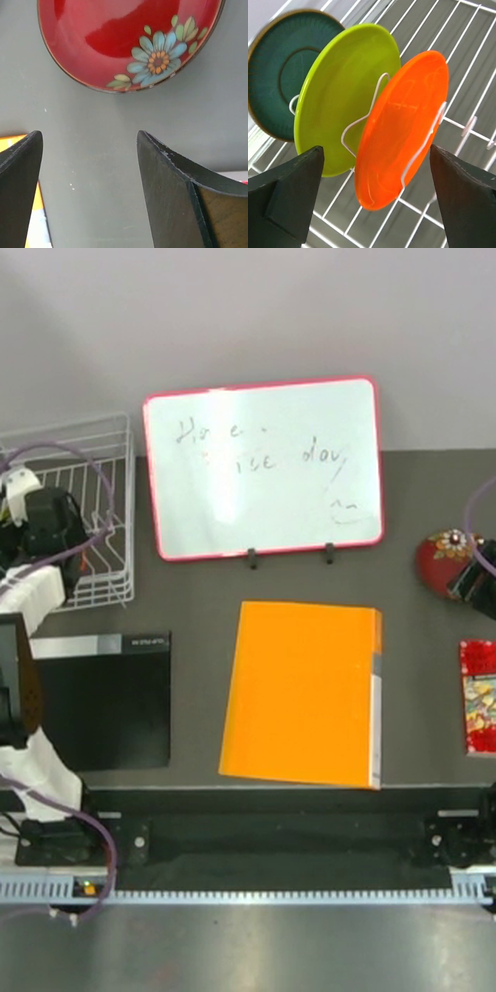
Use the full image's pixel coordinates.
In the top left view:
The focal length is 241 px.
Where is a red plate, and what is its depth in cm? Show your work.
Pixel: (132, 9)
Endpoints: (38, 23), (215, 23)
Span in pixels = 215 − 38 = 177 px
Real span ≈ 14.7 cm
Distance = focal length × real span ÷ span in pixels = 241 × 14.7 ÷ 177 = 20.0 cm
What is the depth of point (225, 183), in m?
0.07
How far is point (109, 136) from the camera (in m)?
0.23
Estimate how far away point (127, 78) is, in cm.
19.7
